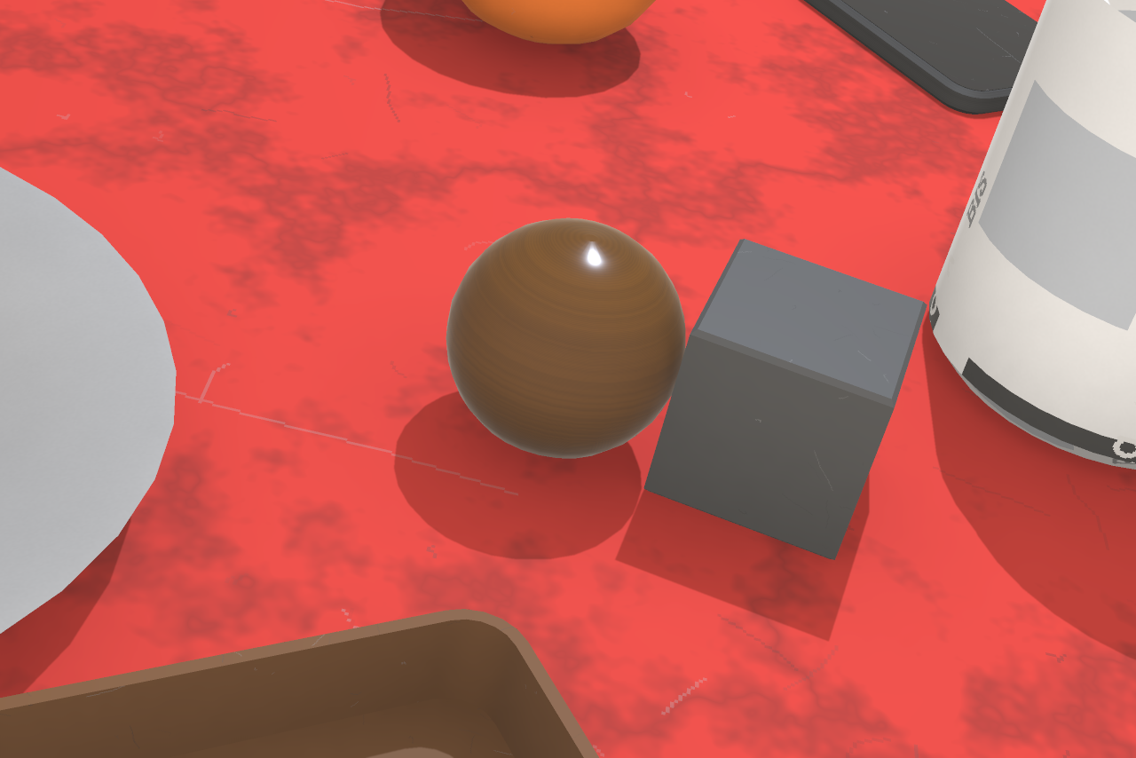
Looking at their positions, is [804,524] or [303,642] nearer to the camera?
[303,642]

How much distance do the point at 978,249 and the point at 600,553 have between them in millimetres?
128

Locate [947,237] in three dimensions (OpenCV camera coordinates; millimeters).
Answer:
(105, -39, 506)

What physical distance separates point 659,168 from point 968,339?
109mm

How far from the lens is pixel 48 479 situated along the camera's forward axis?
1.098ft

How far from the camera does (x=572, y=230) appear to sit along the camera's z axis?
37.1 cm

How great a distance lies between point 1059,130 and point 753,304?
84 mm

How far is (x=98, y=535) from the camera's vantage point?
31.9 centimetres

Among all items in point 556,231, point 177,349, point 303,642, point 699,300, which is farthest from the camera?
point 699,300

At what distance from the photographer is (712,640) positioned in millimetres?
355

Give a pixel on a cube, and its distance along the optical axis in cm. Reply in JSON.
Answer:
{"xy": [784, 397], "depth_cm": 36.4}

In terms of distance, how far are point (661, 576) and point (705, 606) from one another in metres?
0.011

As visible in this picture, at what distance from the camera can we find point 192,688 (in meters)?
0.293

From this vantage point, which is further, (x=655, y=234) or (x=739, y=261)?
(x=655, y=234)

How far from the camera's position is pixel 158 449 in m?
0.340

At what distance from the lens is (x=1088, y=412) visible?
1.376ft

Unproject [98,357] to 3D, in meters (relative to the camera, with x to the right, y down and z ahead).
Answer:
(-0.093, -0.004, 0.364)

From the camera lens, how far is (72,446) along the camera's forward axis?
34.2 centimetres
